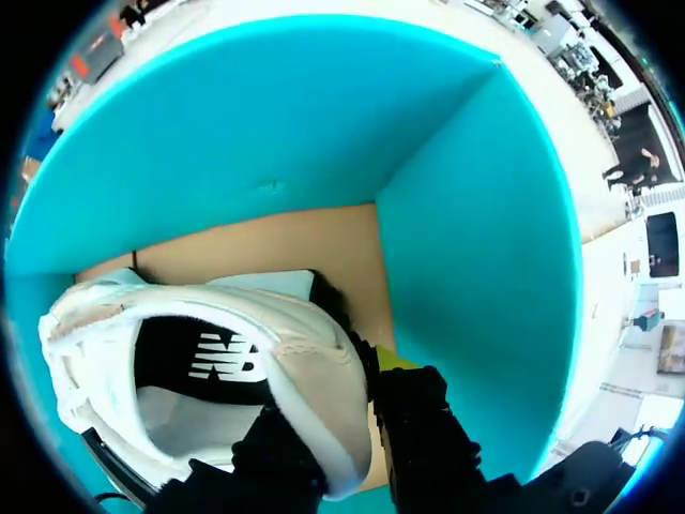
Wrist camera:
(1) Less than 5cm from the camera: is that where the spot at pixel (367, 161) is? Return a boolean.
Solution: False
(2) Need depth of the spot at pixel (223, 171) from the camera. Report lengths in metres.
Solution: 0.075
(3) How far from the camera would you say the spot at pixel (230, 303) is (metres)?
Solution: 0.070
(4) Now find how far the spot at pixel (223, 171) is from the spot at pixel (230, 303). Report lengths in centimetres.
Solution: 5.2
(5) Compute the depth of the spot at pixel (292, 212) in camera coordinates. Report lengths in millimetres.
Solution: 152
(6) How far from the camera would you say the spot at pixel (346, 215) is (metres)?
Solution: 0.160
